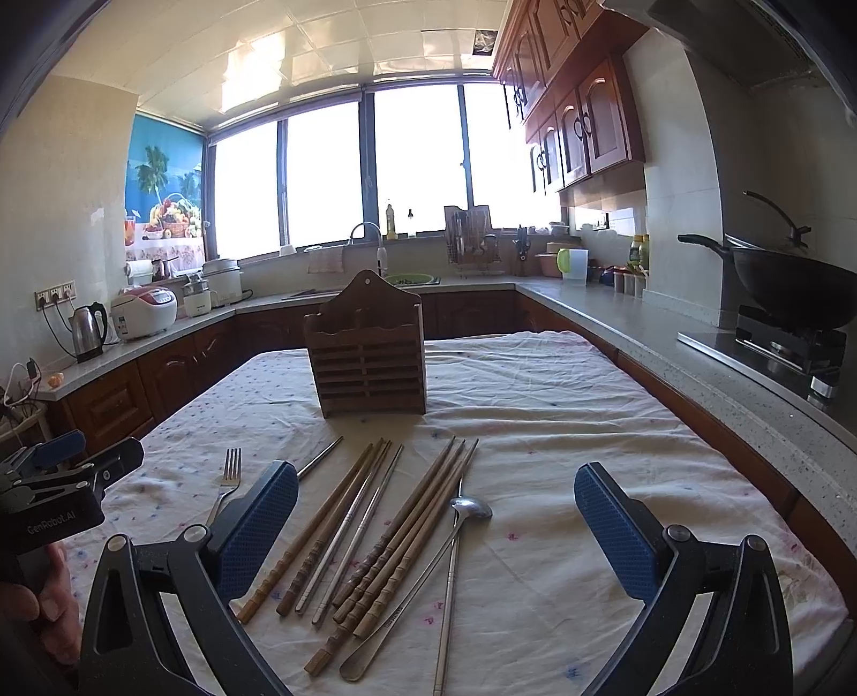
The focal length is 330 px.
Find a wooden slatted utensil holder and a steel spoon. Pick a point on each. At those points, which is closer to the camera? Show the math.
Wooden slatted utensil holder: pixel (370, 359), depth ≈ 39.8 cm
Steel spoon: pixel (466, 509), depth ≈ 24.1 cm
Compare the depths: 24.1 < 39.8
Answer: steel spoon
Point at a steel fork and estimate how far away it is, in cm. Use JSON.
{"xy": [228, 477], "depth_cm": 28.9}
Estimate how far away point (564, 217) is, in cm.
192.1
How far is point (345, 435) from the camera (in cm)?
37.8
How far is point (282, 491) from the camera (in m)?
0.090
